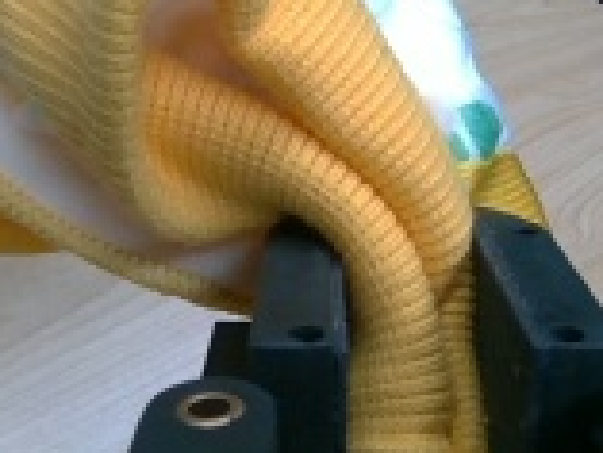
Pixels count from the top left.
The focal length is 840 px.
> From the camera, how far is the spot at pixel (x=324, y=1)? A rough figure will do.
Looks like 0.09 m.
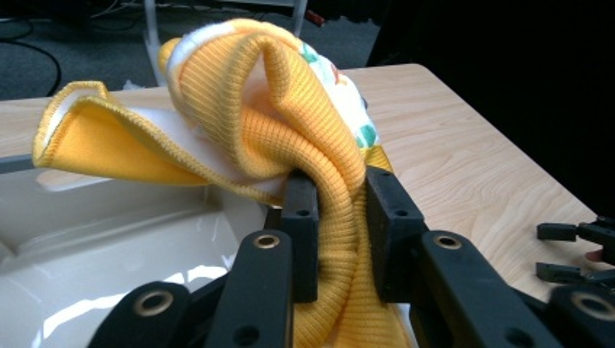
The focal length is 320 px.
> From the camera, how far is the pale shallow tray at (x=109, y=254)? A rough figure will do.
Looks like 0.26 m.
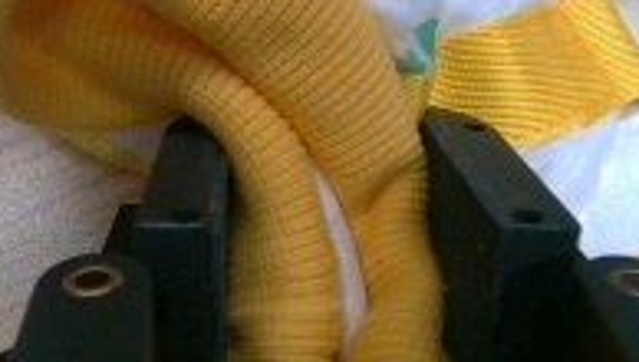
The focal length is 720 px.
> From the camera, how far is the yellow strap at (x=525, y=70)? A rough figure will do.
Looks like 0.10 m.
